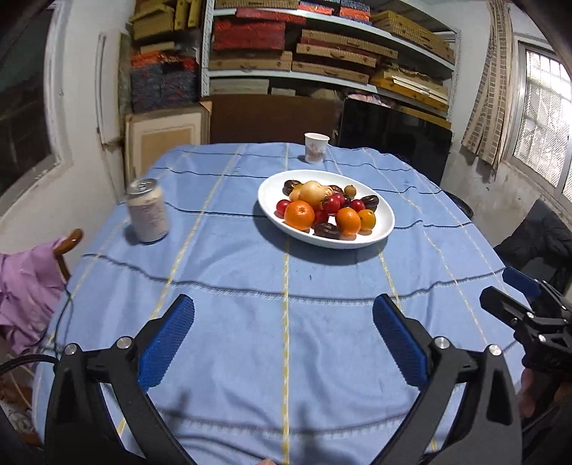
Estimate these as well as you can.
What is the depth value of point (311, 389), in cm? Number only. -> 17.6
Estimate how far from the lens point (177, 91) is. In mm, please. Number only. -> 1160
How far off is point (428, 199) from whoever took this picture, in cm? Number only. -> 52.7
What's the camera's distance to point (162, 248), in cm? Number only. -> 30.4
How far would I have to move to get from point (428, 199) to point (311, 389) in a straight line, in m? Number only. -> 0.584
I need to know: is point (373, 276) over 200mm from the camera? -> yep
